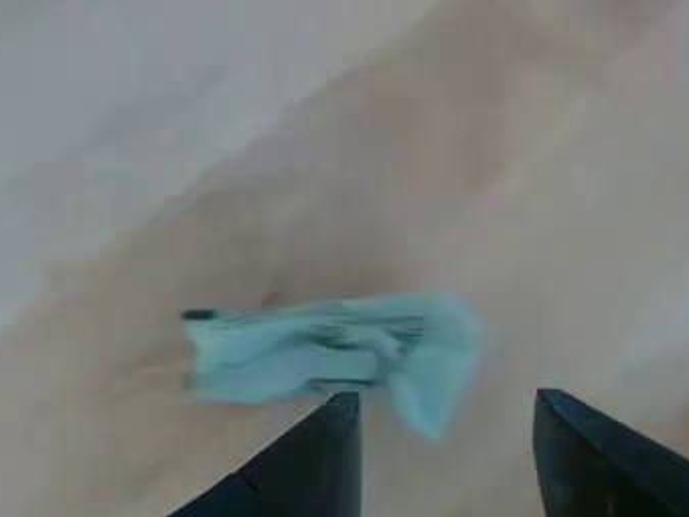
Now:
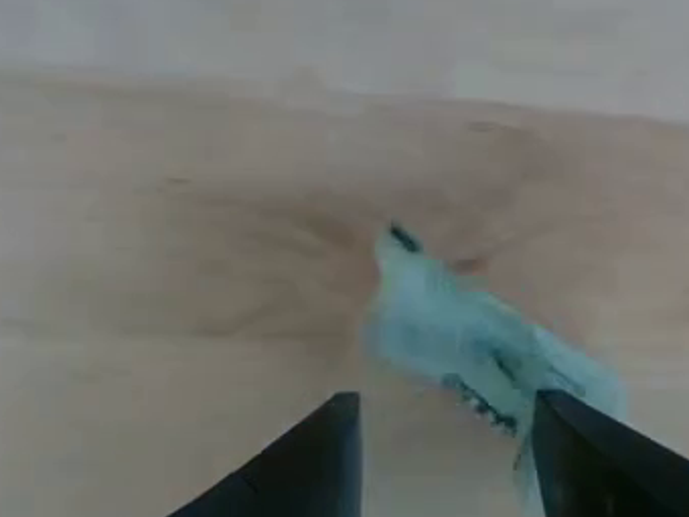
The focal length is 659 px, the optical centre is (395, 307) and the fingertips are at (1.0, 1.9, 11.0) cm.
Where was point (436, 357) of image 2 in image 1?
[278, 373]
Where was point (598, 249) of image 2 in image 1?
[368, 207]
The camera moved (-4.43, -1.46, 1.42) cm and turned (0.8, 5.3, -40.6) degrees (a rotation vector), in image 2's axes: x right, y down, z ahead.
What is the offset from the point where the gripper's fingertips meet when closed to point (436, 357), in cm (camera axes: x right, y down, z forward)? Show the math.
Same point in image 1: (278, 373)
Lens distortion: small
With the camera's turn undone = (278, 373) rotated by (-0.8, -5.3, 40.6) degrees = (200, 268)
Parallax in x = 200 − 436 = -236 px
Pixels from centre = 200 − 395 = -195 px
Depth = (focal length × move right − pixels from centre × move ahead) / parallax = (659 × (-4.43) − (-195) × 1.42) / (-236) = (-2919.37 − (-276.9)) / (-236) = -2642.47 / (-236) = 11.2 cm
Right of the camera = (x − centre x) × depth / focal length = (436 − 395) × 11.2 / 659 = 0.7 cm
Down from the camera = (y − centre y) × depth / focal length = (357 − 307) × 11.2 / 659 = 0.8 cm
Offset = (right, down, depth) − fingertips = (0.7, 0.8, 11.2) − (1.0, 1.9, 11.0) = (-0.3, -1.1, 0.2) cm
Between the fingers? maybe
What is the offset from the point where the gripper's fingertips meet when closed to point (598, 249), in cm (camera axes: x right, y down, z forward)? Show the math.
Same point in image 1: (368, 207)
Lens distortion: small
With the camera's turn undone = (368, 207) rotated by (-0.8, -5.3, 40.6) degrees = (380, 201)
Parallax in x = 380 − 598 = -218 px
Pixels from centre = 380 − 395 = -15 px
Depth = (focal length × move right − pixels from centre × move ahead) / parallax = (659 × (-4.43) − (-15) × 1.42) / (-218) = (-2919.37 − (-21.3)) / (-218) = -2898.07 / (-218) = 13.3 cm
Right of the camera = (x − centre x) × depth / focal length = (598 − 395) × 13.3 / 659 = 4.1 cm
Down from the camera = (y − centre y) × depth / focal length = (249 − 307) × 13.3 / 659 = -1.2 cm
Offset = (right, down, depth) − fingertips = (4.1, -1.2, 13.3) − (1.0, 1.9, 11.0) = (3.1, -3.1, 2.3) cm
Between the fingers? no
